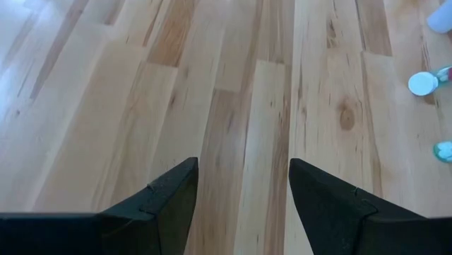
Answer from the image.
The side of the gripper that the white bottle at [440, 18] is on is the right.
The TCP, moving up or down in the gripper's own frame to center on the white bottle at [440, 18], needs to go 0.091 meters up.
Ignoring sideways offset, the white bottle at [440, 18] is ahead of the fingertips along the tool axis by 0.247 meters.
